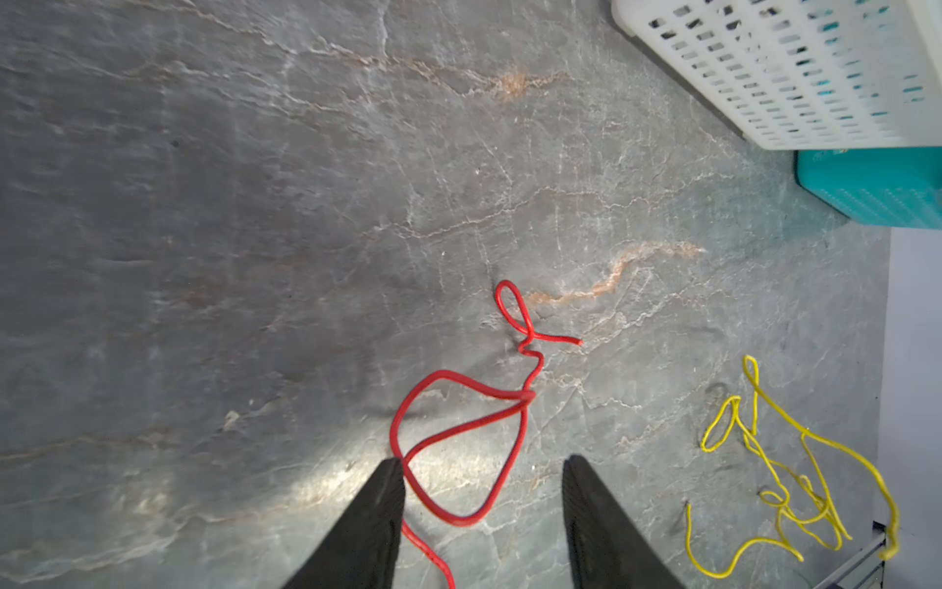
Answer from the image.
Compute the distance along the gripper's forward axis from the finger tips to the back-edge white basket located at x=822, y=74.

5.2 in

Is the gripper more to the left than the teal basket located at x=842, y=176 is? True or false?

true

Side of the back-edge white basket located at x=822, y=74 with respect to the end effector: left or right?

right

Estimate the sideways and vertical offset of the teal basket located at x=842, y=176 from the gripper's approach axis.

right: 12.6 in, up: 1.6 in

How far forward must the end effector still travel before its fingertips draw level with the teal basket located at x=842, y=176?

9.2 in

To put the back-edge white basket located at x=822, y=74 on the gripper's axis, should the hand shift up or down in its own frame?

up

